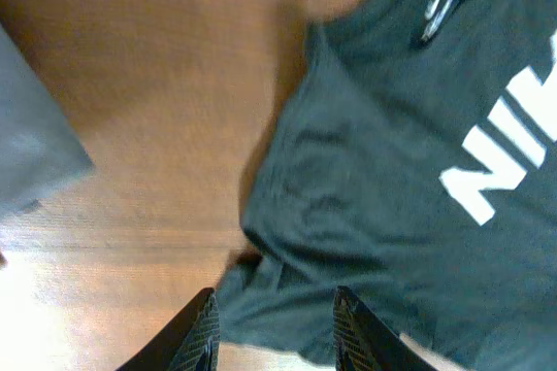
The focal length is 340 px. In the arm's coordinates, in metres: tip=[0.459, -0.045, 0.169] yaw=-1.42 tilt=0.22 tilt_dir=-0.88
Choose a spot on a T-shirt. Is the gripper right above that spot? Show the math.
T-shirt: pixel (427, 202)
Going straight down, the gripper lands at: (235, 153)
Gap right in the image: about 0.170 m
Gap up in the image: about -0.051 m
Image right, in the arm's axes = (cos(yaw), sin(yaw)) = (cos(-1.42), sin(-1.42)) = (0.150, -0.989)
Image up, in the arm's axes = (-sin(yaw), cos(yaw)) = (0.989, 0.150)
Move = gap right * image right + gap up * image up = 0.170 * (0.150, -0.989) + (-0.051) * (0.989, 0.150) = (-0.025, -0.176) m
New position = tip + move = (0.459, -0.045) + (-0.025, -0.176) = (0.434, -0.221) m
Distance to move = sqrt((-0.025)^2 + (-0.176)^2) = 0.178 m
Lined up (within 0.02 m)? 0.178 >= 0.02, so no
